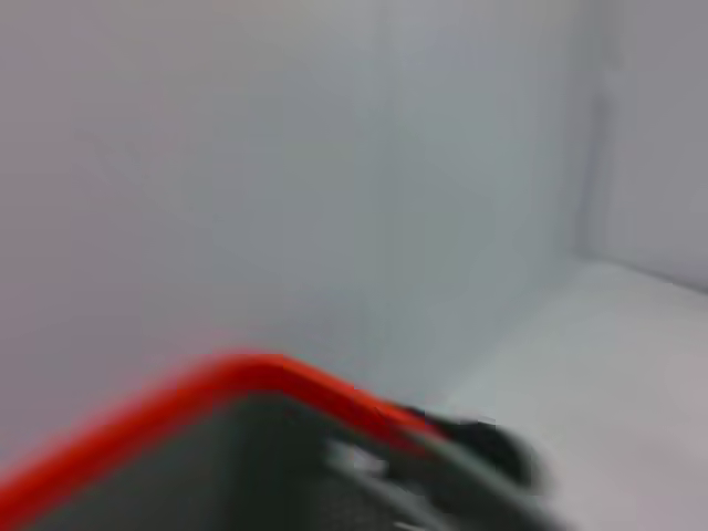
Q1. What's the distance from my viewpoint to pixel x=632, y=212 (centimeters)?
A1. 83.0 cm

Q2. Taking depth into account, what's the distance between pixel x=617, y=472 and pixel x=632, y=212 (centimeters)?
A2. 37.3 cm

Q3. Estimate how far from the lens pixel x=583, y=172 is. Report lengths in centimeters.
A3. 79.0 cm

Q4. Tell me the distance between the camera and pixel x=92, y=299. Report lengths in centimeters.
A4. 36.0 cm

Q5. Give me the range from the camera to pixel x=617, y=472. Report lengths in centimeters.
A5. 57.2 cm

Q6. How far is pixel x=663, y=502 located from pixel x=92, y=299 (centimeters)?
A6. 46.3 cm

